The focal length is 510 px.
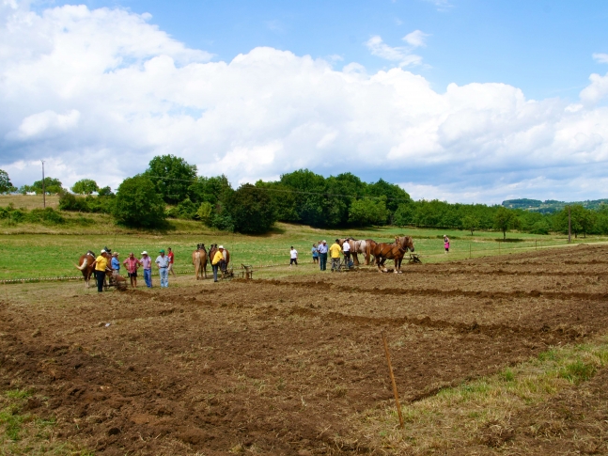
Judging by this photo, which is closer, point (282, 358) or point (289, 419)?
point (289, 419)

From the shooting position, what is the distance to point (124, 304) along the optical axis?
56.3 ft

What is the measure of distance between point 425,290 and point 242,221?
179ft

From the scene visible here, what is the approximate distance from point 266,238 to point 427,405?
63024mm

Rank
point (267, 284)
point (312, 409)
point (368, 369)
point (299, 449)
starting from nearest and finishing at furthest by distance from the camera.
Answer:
point (299, 449) < point (312, 409) < point (368, 369) < point (267, 284)

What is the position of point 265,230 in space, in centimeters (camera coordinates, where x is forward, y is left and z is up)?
(7417, 555, -42)

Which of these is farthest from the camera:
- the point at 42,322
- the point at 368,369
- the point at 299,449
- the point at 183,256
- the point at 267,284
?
the point at 183,256

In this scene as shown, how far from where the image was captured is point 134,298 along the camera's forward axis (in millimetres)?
18723

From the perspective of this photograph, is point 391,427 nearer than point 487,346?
Yes

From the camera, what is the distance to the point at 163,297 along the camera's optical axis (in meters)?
18.6

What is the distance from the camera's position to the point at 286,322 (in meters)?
13.0

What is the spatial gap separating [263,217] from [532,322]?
61.7 m

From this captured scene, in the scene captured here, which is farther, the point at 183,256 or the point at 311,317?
the point at 183,256

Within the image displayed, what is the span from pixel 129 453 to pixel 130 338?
6.26 metres

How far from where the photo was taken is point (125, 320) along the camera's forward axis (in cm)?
1393

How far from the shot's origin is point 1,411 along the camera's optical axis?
6.90 metres

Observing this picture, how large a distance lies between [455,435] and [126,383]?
497 centimetres

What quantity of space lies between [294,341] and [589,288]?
1176 cm

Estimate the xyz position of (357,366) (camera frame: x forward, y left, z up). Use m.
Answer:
(8.60, -0.90, -2.31)

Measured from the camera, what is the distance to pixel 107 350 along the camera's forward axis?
33.7 feet

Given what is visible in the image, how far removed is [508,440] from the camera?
551cm

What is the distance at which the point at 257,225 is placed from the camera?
71556 millimetres

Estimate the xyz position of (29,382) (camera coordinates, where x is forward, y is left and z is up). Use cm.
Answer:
(813, 431, -242)
